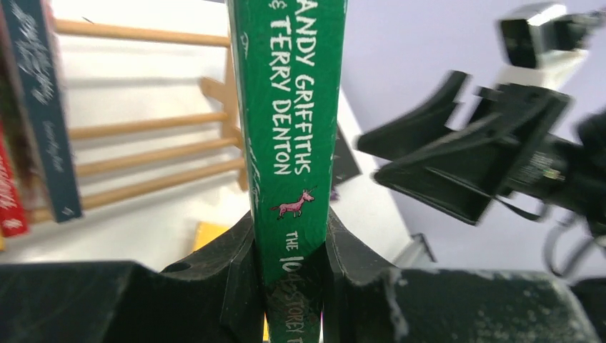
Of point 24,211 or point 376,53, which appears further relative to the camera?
point 376,53

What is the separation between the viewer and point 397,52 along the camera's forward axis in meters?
0.77

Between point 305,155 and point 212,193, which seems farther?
point 212,193

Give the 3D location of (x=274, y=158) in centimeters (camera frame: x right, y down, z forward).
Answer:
(-0.8, -0.4, 7.9)

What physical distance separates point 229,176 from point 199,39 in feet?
0.72

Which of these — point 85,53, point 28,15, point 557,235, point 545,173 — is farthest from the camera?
point 557,235

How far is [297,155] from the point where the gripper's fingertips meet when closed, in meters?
0.07

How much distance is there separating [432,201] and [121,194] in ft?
1.02

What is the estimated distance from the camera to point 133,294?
0.118ft

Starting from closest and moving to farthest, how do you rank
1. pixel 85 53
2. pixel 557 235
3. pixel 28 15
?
1. pixel 28 15
2. pixel 85 53
3. pixel 557 235

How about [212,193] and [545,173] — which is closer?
[545,173]

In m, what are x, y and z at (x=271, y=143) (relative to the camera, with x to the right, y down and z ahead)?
(-0.009, -0.008, 0.077)

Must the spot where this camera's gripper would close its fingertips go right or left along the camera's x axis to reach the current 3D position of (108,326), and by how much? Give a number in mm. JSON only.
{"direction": "left", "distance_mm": 16}

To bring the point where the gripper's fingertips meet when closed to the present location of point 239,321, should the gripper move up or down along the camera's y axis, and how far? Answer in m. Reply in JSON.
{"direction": "down", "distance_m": 0.019}

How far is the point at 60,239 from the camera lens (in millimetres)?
353

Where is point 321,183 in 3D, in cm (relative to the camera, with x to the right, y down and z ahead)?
(0.4, 0.2, 8.6)

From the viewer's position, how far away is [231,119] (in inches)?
20.15

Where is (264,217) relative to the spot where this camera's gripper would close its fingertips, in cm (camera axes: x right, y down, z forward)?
(-0.7, -0.4, -6.1)

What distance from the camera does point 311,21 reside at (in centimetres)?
6.3

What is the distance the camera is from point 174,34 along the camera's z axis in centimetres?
39.5

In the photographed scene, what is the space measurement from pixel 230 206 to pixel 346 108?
471 mm

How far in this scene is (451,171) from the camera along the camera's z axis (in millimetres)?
220

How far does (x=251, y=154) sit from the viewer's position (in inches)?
3.08

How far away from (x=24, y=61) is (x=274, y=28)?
9.44 inches

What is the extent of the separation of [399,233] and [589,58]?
530mm

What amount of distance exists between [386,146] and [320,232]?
220 millimetres

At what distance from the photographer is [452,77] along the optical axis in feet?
0.95
